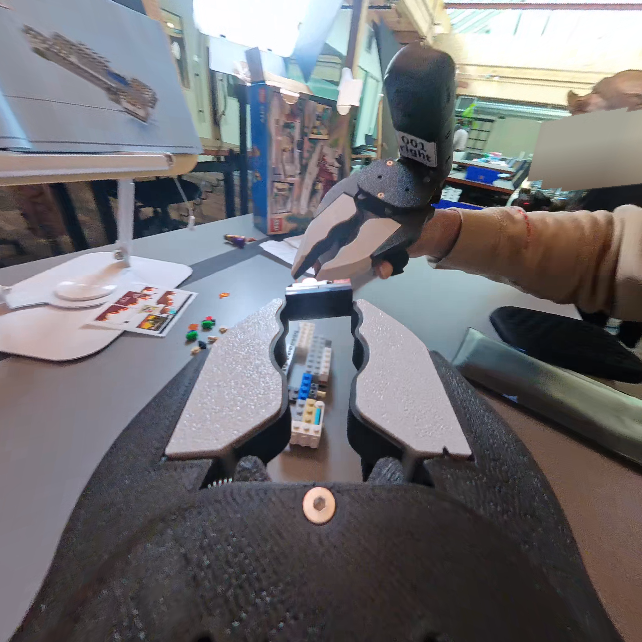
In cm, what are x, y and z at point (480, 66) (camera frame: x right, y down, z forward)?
(290.7, -463.3, 489.4)

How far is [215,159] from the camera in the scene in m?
2.069

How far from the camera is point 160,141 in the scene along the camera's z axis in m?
0.310

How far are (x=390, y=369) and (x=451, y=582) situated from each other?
5.1cm

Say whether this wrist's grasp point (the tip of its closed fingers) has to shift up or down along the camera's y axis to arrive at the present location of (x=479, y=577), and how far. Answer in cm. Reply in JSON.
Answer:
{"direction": "down", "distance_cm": 4.9}

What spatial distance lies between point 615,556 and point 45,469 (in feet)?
1.289

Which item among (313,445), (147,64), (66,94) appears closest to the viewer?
(313,445)

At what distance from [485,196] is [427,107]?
10.105ft

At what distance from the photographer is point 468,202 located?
8.965 feet

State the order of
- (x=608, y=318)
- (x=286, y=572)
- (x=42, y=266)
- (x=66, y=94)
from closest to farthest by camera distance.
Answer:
1. (x=286, y=572)
2. (x=66, y=94)
3. (x=42, y=266)
4. (x=608, y=318)

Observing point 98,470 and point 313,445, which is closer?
point 98,470

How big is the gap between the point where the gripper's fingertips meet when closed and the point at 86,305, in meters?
0.318

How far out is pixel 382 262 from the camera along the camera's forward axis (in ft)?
0.764

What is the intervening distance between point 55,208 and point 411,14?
6654 mm

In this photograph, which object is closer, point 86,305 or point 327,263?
point 327,263

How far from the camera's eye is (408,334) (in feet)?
0.336

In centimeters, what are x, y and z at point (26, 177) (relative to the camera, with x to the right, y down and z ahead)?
(-24.1, -11.8, 22.1)

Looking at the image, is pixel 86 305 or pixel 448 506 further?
pixel 86 305

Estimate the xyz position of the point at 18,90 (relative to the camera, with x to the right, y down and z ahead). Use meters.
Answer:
(-0.234, -0.179, 0.209)

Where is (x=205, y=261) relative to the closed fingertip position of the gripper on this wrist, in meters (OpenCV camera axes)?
(-0.197, -0.092, 0.318)

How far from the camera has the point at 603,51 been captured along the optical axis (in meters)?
3.964

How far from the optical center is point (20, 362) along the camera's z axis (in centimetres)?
24.7

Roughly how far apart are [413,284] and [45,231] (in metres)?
1.620

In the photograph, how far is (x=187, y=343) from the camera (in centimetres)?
29.7

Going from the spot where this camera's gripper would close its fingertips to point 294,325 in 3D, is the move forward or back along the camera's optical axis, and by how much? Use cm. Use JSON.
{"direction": "forward", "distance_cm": 20.6}

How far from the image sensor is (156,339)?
296 millimetres

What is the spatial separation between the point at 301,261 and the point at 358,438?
0.590 feet
